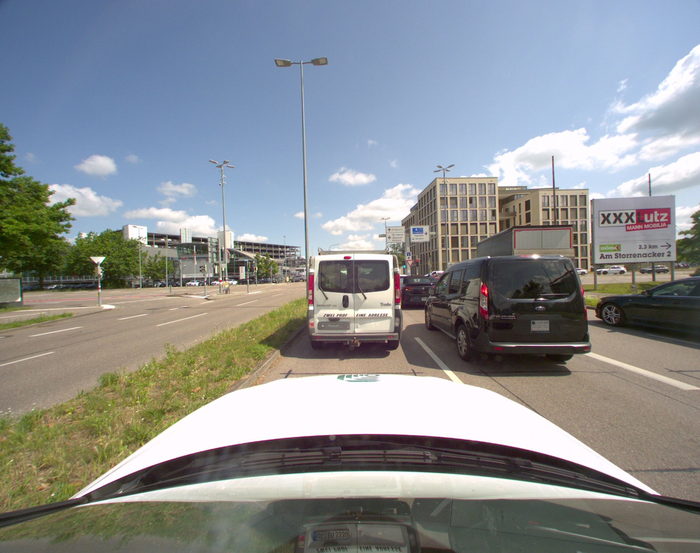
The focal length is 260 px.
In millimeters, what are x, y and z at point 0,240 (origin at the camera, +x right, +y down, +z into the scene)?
(-24551, -2362, 18162)

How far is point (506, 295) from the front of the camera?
4.08 meters

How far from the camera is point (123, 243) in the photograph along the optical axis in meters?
55.8

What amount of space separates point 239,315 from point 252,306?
348cm

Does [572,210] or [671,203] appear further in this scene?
[572,210]

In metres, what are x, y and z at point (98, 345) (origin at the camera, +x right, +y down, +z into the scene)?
(-6.35, 1.72, 6.49)

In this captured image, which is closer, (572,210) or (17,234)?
(17,234)

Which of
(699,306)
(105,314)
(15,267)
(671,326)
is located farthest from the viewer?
(15,267)

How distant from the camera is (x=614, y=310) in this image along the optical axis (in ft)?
24.7

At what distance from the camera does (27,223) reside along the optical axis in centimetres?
1860

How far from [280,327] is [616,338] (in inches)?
307

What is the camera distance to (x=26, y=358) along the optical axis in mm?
5670

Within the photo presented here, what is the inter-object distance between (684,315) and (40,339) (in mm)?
16736

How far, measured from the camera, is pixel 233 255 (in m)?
74.1

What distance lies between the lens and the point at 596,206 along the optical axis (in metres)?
17.2

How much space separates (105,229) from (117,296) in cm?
2885

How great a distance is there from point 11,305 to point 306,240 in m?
25.5

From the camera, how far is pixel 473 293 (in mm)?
4294

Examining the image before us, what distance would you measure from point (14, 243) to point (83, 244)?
1637 inches

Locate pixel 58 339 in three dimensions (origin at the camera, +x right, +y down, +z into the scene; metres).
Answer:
(-8.81, 1.88, 7.80)

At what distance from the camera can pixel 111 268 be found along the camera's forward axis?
51.7 m

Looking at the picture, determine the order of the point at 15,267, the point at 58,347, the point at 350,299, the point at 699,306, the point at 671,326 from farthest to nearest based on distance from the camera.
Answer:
1. the point at 15,267
2. the point at 58,347
3. the point at 671,326
4. the point at 699,306
5. the point at 350,299

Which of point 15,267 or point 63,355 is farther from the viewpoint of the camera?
point 15,267
